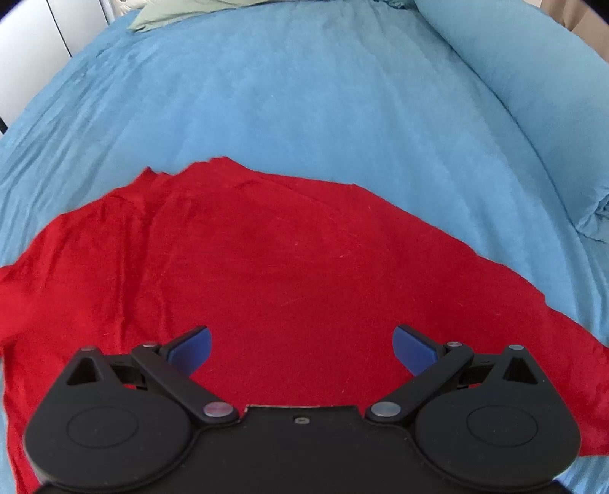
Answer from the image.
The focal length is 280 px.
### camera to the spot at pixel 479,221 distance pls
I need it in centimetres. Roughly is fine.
23

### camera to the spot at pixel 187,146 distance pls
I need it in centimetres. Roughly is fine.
28

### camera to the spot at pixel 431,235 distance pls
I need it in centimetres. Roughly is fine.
21

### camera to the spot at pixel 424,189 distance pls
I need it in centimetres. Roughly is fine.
24

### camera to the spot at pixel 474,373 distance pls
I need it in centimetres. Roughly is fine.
8

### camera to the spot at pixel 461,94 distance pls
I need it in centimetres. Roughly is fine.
32

